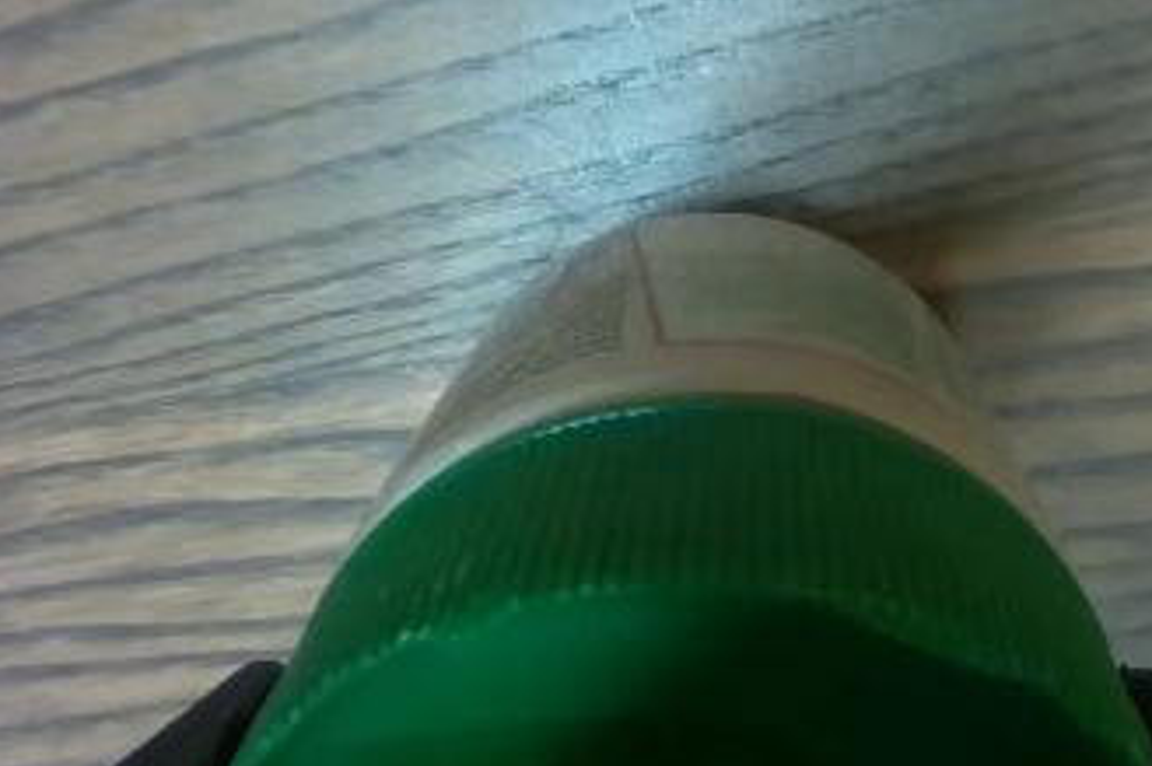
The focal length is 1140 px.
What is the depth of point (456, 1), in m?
0.148
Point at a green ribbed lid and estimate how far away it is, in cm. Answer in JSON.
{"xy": [698, 701], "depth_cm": 6.4}
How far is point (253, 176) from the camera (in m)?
0.154
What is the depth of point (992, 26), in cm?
14.3
